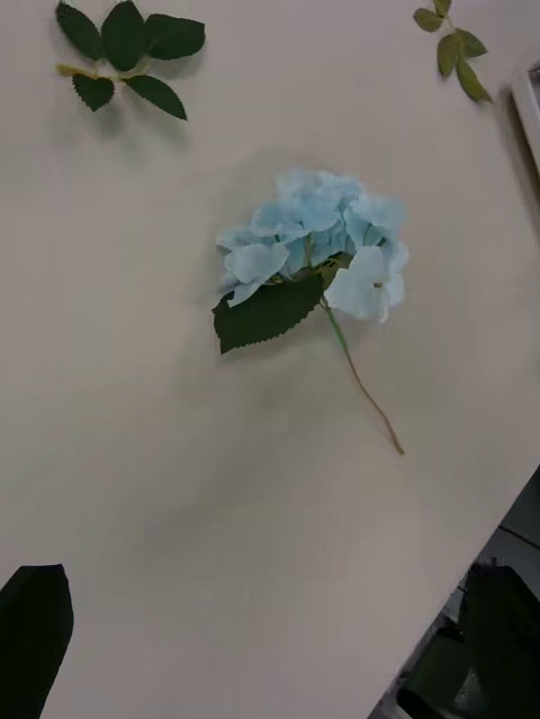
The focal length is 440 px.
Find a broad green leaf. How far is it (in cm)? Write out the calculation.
Pixel: (269, 310)
Opposite edges: (215, 328), (321, 295)
Apparent span = sqrt((321 - 215)^2 + (328 - 295)^2) = 111 px
Actual span ≈ 8.8 cm
Depth = focal length * actual span / apparent span = 440 * 8.8 / 111 = 34.9 cm
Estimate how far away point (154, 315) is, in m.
0.350
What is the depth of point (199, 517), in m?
0.362
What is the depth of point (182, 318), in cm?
36.2
